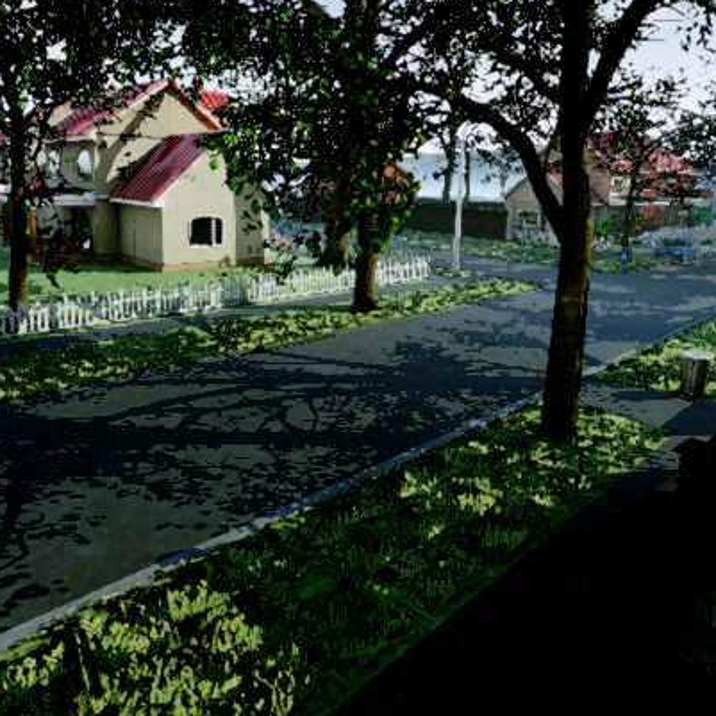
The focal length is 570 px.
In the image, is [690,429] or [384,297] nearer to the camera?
[690,429]

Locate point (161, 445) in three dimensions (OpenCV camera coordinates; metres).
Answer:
(-3.53, 1.50, 10.54)

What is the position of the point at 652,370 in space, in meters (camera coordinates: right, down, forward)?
(7.67, 0.23, 15.19)

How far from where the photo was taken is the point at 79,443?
34.4 feet

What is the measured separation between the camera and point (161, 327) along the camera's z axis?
57.7ft

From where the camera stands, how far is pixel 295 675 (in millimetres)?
5999

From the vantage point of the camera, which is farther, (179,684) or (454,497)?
(454,497)

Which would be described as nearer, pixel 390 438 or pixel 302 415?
pixel 390 438

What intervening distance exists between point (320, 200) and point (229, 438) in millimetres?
5602

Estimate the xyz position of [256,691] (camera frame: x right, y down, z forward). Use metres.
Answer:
(-0.95, 3.05, 5.82)

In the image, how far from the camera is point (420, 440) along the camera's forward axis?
11239 mm

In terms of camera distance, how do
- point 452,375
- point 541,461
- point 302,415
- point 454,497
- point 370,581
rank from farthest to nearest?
point 452,375
point 302,415
point 541,461
point 454,497
point 370,581

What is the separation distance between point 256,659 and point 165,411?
683 cm

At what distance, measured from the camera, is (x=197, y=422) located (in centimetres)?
1151

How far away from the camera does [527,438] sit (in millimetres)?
11028

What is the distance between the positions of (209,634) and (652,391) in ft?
37.9

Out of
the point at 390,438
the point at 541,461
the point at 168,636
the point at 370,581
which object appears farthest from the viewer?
the point at 390,438

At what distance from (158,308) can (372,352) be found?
750 centimetres

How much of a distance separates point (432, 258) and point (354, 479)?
2832 cm

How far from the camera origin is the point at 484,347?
17273 millimetres

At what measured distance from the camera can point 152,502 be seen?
884 cm

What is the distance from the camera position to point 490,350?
667 inches

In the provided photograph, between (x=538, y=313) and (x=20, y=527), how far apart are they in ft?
60.4
